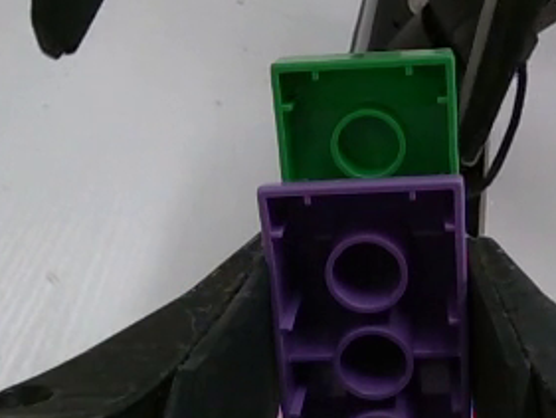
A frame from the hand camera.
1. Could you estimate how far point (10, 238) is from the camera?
37.8 centimeters.
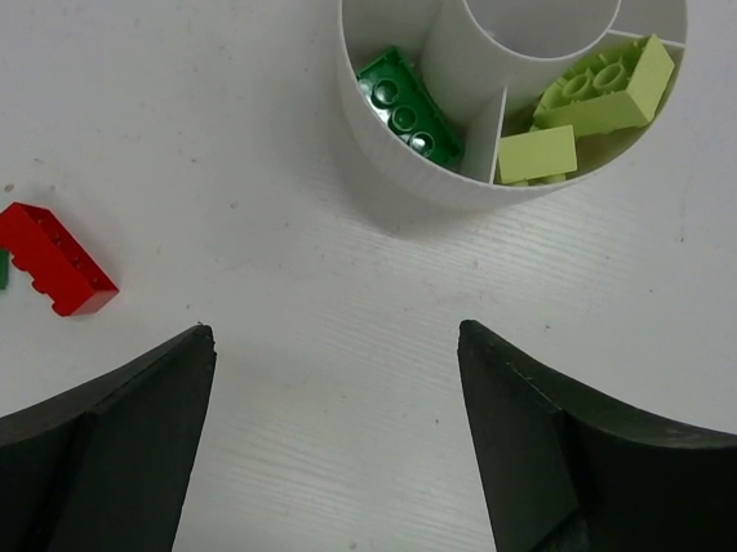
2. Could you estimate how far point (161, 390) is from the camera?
10.7 centimeters.
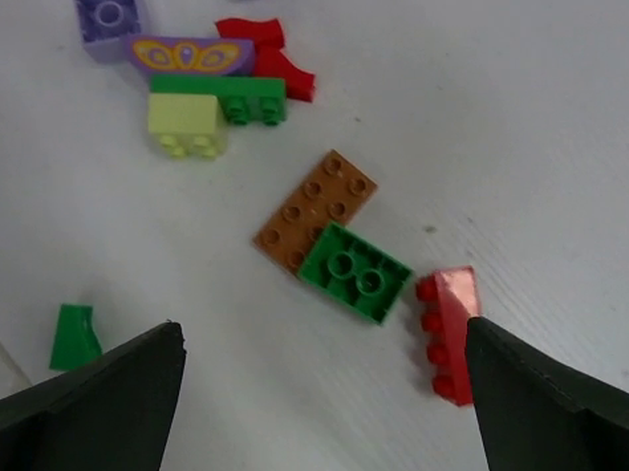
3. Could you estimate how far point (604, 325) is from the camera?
26.9 centimeters.
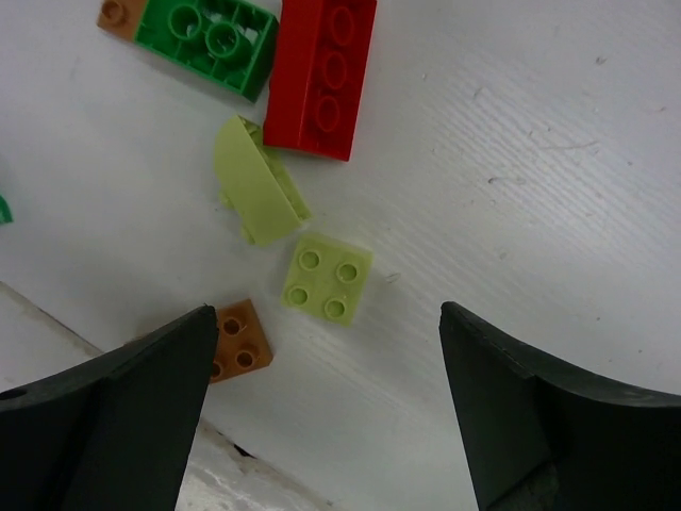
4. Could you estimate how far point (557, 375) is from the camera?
8.1 centimeters.
